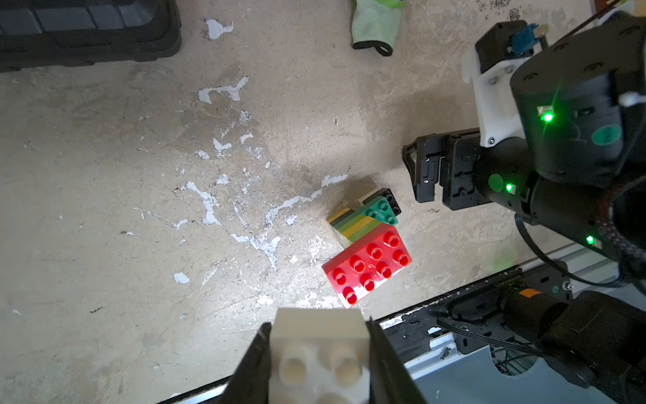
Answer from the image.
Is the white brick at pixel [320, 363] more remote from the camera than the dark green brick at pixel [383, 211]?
No.
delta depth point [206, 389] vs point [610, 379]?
About 78 mm.
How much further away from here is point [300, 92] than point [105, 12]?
About 106 mm.
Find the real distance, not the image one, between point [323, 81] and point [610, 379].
About 400 mm.
